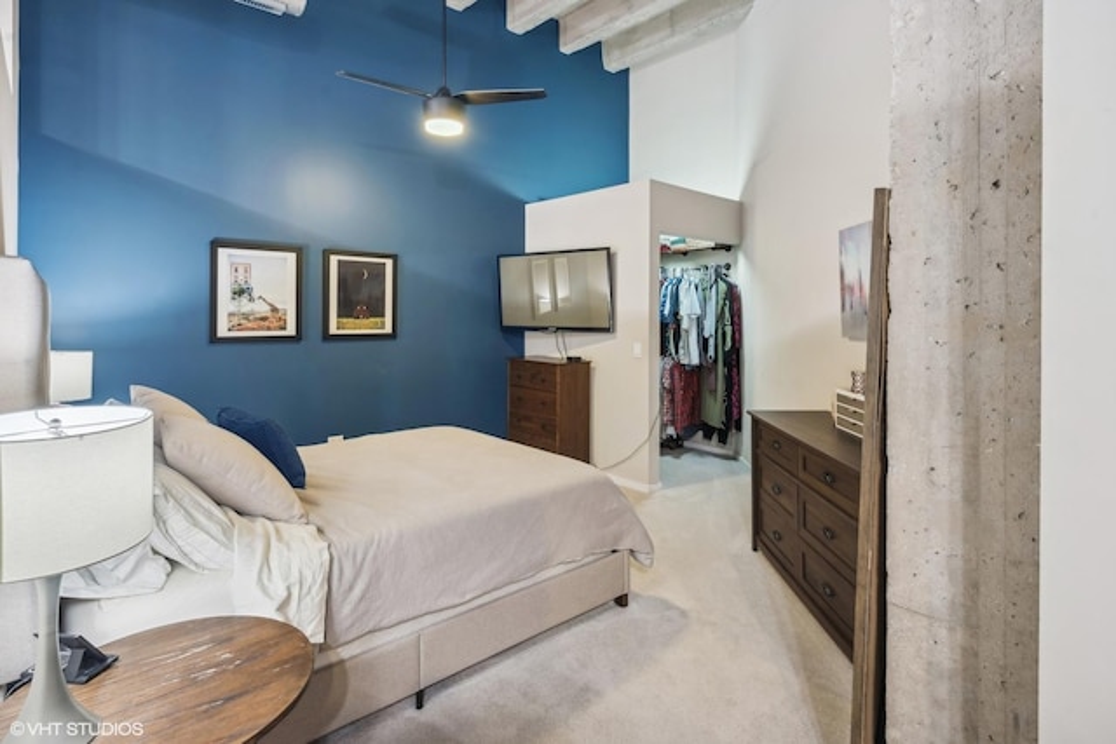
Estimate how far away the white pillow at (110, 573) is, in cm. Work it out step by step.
Opposite edges: (63, 598), (163, 556)
Actual size ≈ 27.7 cm
Size in the image = √((163 − 63)² + (598 − 556)²) = 108 px
Focal length ≈ 550 px
Depth = focal length × actual size / size in the image = 550 × 27.7 / 108 = 141.1 cm
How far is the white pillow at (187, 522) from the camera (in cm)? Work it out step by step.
Opposite edges: (158, 460), (229, 569)
Actual size ≈ 35.8 cm
Size in the image = √((229 − 158)² + (569 − 460)²) = 130 px
Depth = focal length × actual size / size in the image = 550 × 35.8 / 130 = 151.5 cm
